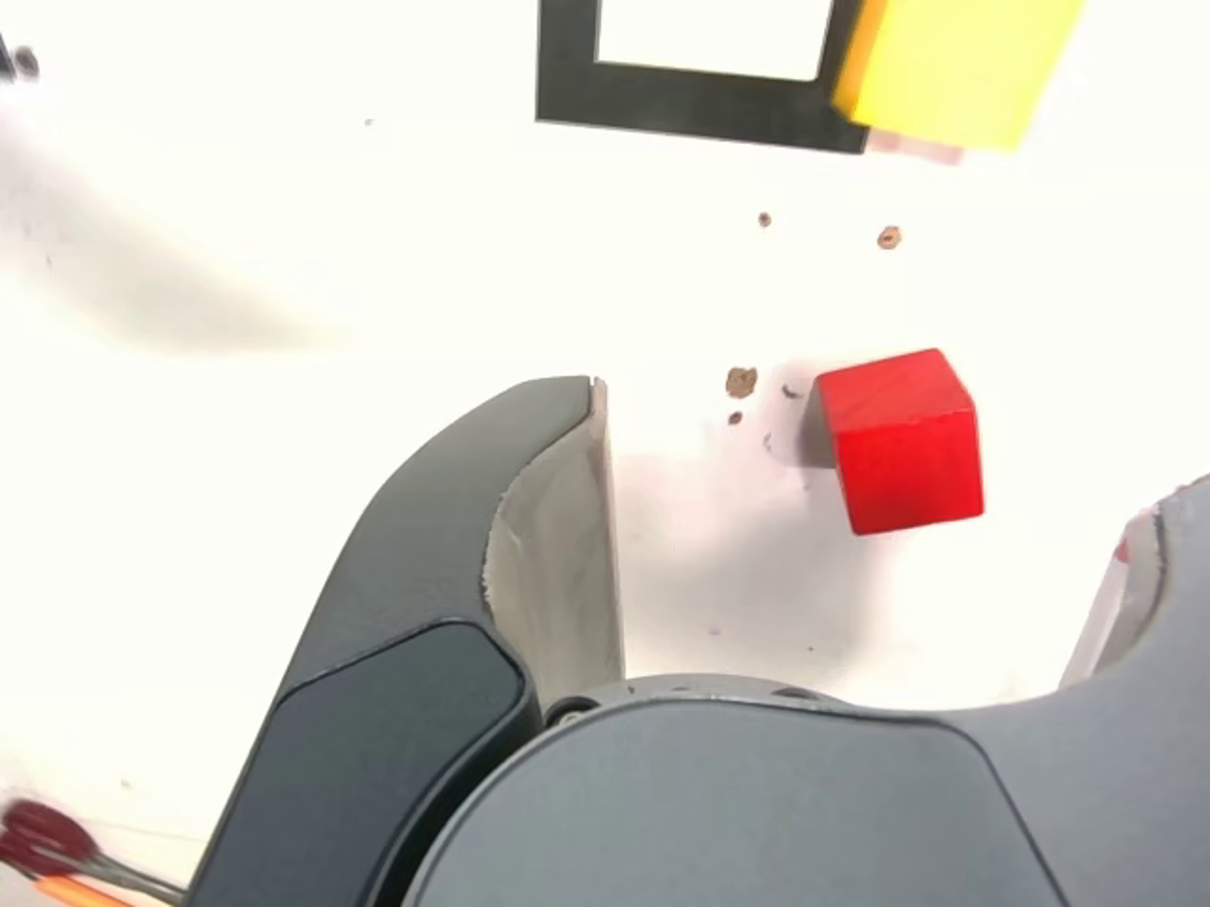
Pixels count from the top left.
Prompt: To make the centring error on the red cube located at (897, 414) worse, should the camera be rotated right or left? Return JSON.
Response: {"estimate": "left"}

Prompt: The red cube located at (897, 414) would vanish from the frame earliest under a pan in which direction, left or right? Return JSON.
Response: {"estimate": "left"}

